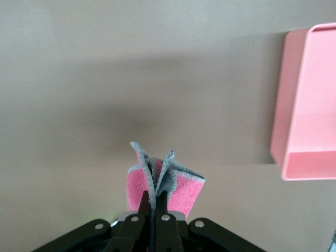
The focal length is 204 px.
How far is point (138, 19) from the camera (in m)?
0.434
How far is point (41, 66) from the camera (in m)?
0.489
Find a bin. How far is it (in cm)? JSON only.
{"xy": [309, 126], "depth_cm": 50.4}
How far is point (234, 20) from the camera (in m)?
0.422
